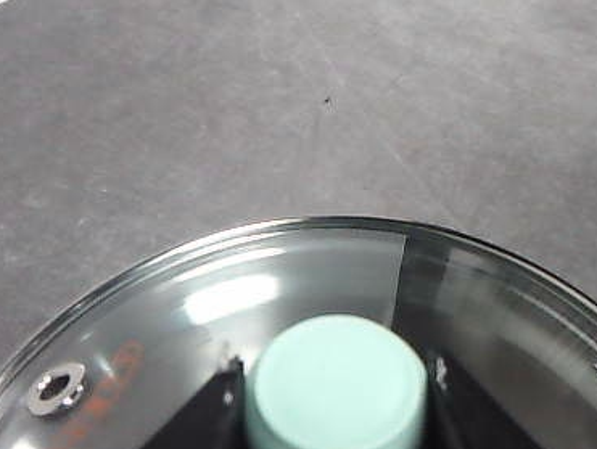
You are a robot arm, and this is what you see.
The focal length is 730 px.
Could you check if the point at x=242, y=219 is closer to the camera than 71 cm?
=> yes
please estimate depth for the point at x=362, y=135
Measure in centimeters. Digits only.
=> 45.9
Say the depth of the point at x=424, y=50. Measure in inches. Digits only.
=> 20.8
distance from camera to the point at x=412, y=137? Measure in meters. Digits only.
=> 0.457
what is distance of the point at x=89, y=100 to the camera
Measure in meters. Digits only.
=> 0.490
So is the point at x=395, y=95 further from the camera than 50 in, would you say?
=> no
